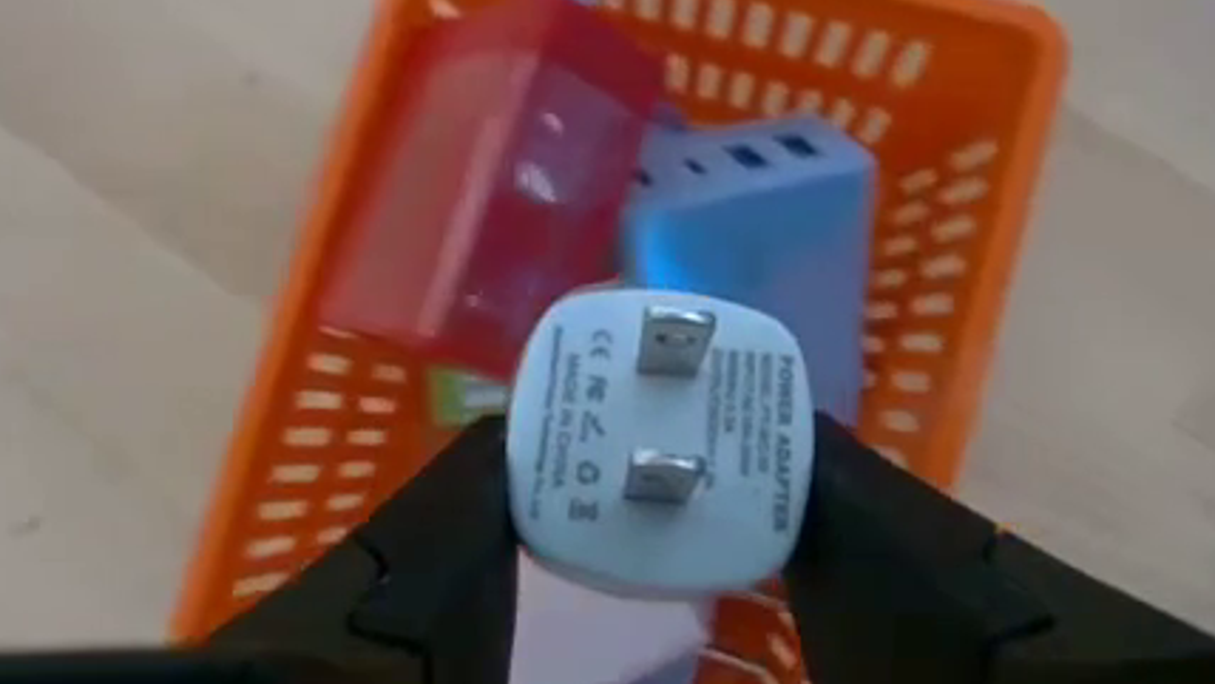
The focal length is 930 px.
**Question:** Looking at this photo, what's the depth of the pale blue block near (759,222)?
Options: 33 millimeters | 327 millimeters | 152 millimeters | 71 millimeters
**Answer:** 152 millimeters

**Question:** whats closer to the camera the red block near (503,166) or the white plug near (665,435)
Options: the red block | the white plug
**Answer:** the white plug

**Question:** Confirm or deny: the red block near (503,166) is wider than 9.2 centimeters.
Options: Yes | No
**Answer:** No

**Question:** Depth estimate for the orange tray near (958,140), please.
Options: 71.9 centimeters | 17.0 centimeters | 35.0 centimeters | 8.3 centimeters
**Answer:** 17.0 centimeters

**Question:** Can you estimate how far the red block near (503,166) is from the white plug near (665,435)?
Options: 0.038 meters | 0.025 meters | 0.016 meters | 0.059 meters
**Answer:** 0.059 meters

